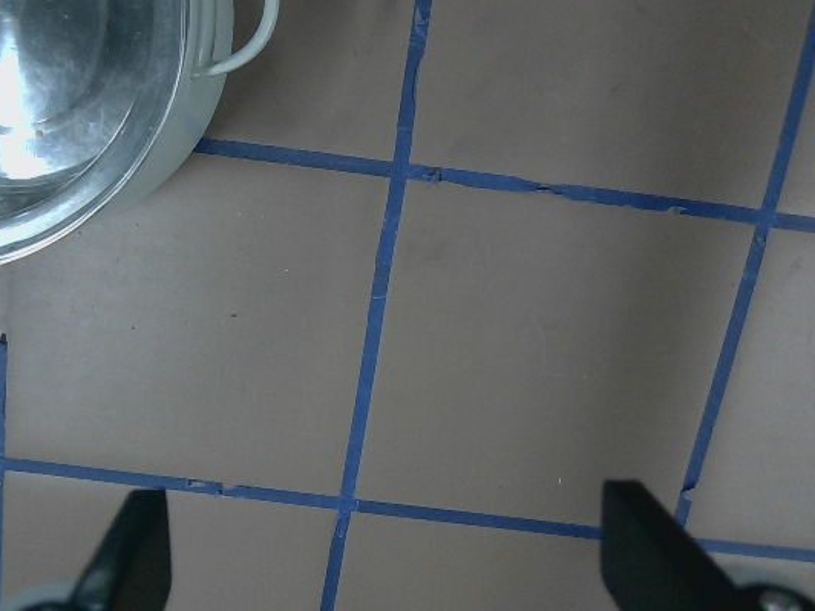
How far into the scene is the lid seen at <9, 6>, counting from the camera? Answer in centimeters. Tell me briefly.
Around 36.1 centimeters.
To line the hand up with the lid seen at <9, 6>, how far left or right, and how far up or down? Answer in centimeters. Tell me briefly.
17.4 centimeters left and 15.5 centimeters up should do it.
